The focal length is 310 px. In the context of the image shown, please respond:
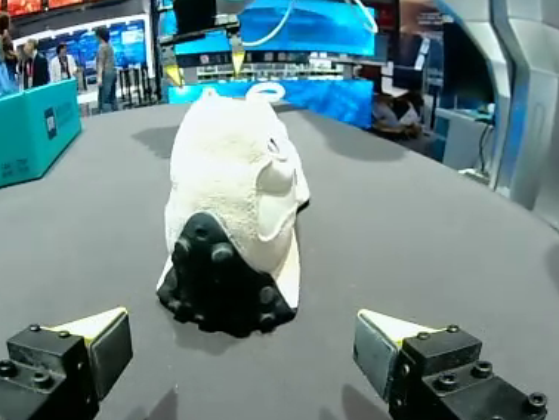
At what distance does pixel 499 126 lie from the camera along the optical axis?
630 mm

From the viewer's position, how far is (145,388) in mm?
133

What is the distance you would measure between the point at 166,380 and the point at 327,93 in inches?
114.88

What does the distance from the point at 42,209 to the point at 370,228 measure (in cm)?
37.2

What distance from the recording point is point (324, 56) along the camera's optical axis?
8.827 ft

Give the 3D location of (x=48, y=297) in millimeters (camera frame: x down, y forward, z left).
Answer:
(67, 179, 170)

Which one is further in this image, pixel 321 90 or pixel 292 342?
pixel 321 90

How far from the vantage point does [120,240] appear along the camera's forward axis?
255 millimetres

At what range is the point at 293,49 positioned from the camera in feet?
8.08

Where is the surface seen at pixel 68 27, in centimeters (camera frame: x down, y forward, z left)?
(-308.8, 370.9, 349.3)

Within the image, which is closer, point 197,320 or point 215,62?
point 197,320

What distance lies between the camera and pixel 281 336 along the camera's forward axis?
17.3 cm

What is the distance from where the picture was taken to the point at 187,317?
0.18 metres

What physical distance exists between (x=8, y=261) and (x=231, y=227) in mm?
243

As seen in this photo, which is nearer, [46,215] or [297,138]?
[46,215]

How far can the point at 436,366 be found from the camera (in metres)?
0.06

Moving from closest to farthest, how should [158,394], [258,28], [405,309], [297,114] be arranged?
[158,394] < [405,309] < [297,114] < [258,28]

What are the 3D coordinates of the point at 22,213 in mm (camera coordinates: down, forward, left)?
(7, 290, 313)

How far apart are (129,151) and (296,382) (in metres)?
0.48

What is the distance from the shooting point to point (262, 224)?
15.2cm

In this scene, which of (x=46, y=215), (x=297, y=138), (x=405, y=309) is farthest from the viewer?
(x=297, y=138)

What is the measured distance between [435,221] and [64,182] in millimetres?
477

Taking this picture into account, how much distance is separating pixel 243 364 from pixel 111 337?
0.09 metres
